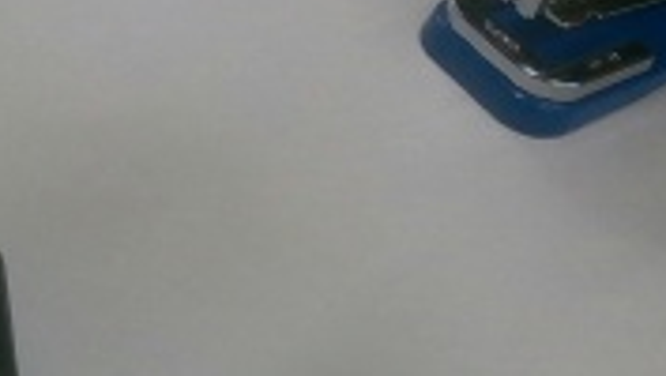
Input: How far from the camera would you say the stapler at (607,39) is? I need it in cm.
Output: Its depth is about 25.2cm.
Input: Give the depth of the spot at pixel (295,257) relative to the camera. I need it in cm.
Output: It's 19.2cm away.
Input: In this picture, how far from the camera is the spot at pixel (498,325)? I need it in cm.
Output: I'd say 19.0cm.
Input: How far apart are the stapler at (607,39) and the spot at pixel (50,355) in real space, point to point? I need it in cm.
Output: Roughly 18.4cm.
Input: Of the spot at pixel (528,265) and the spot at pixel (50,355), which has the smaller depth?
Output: The spot at pixel (50,355), I think.
